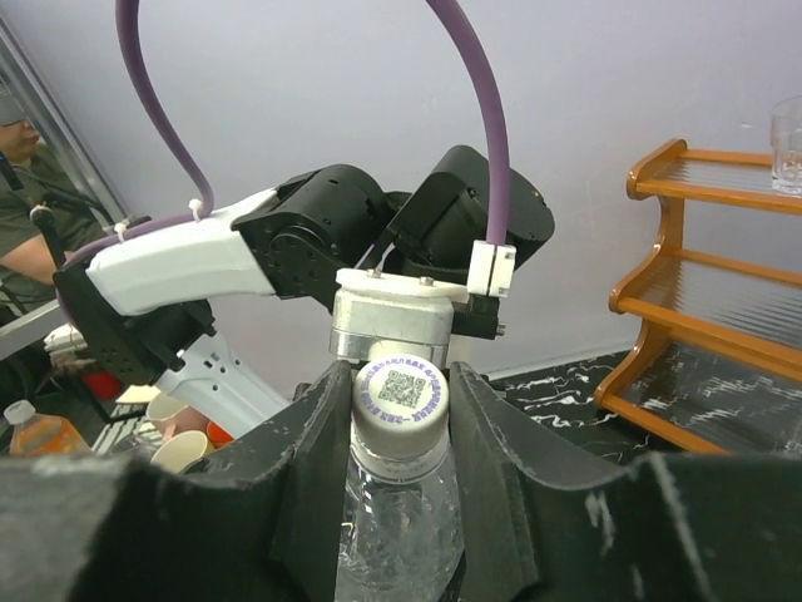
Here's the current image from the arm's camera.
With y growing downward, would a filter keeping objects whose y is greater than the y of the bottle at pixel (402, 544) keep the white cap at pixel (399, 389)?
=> no
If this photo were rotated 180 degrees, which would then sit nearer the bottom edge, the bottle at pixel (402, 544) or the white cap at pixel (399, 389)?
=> the white cap
